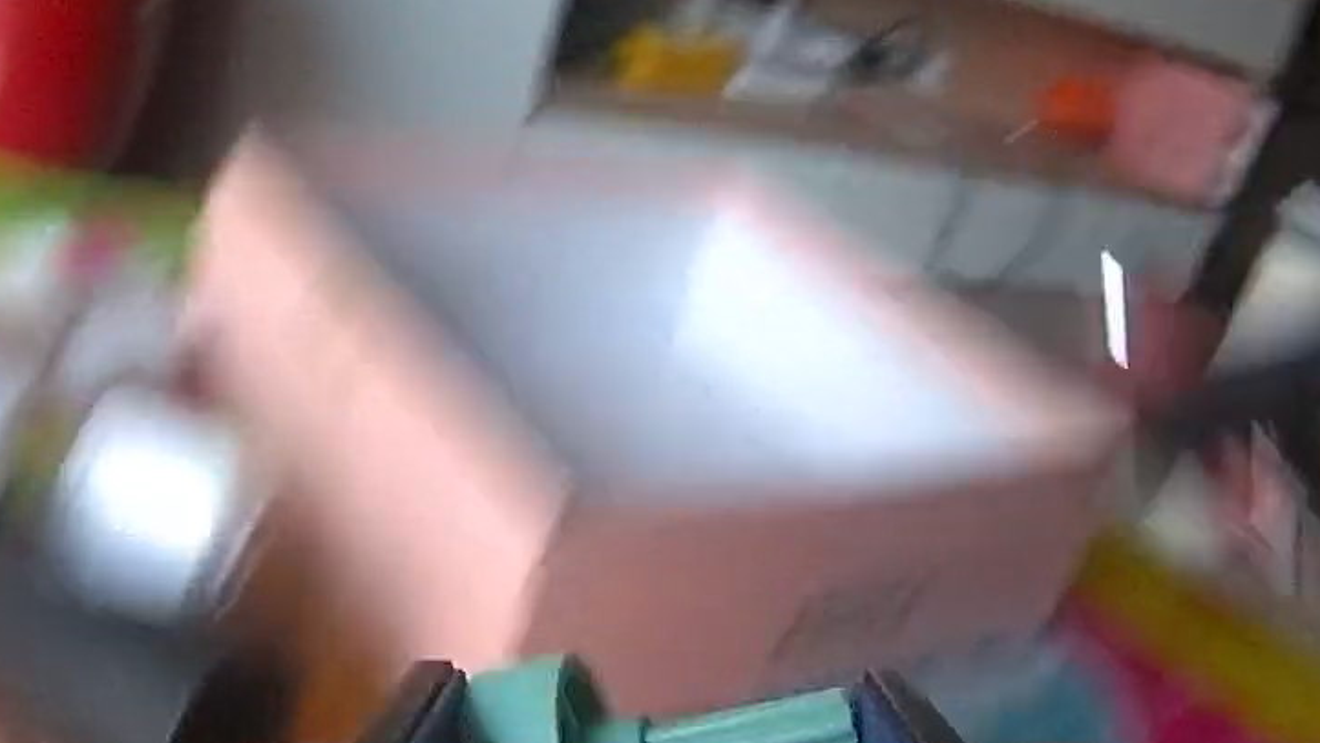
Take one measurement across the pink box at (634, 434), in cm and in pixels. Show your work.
True size ≈ 25.4 cm
Edge pixels: (218, 396), (1107, 479)
Size in the image = √((1107 − 218)² + (479 − 396)²) = 893 px
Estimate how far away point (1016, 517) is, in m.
0.354
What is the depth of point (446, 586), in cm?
28.4
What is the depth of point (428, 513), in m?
0.289
